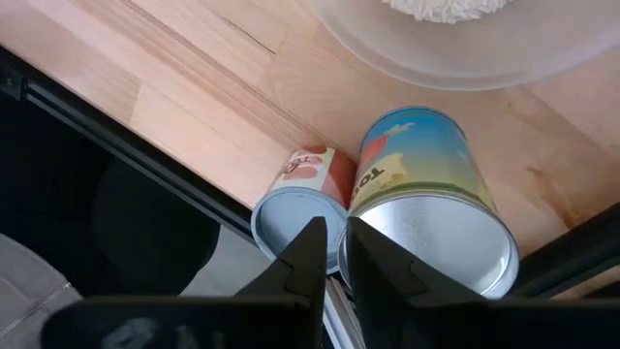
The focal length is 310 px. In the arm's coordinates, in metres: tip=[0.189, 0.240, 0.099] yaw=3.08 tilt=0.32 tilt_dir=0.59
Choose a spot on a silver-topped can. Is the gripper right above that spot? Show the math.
Silver-topped can: at (422, 202)
Spot straight below the gripper: (360, 151)
Offset right in the picture: about 0.027 m
Offset up in the picture: about 0.008 m (measured in the arm's xy plane; from this camera angle, the point appears below the landing spot)
Picture right, in the arm's axes = (cos(yaw), sin(yaw)) = (cos(3.08), sin(3.08)) = (-0.998, 0.062)
Picture up, in the arm's axes = (-sin(yaw), cos(yaw)) = (-0.062, -0.998)
Move = offset right * picture right + offset up * picture up = 0.027 * (-0.998, 0.062) + 0.008 * (-0.062, -0.998) = (-0.027, -0.006) m
Goal = tip + move = (0.189, 0.240) + (-0.027, -0.006) = (0.162, 0.234) m
Distance to move = sqrt((-0.027)^2 + (-0.006)^2) = 0.028 m
Lined up (within 0.02 m)? 0.028 >= 0.02, so no
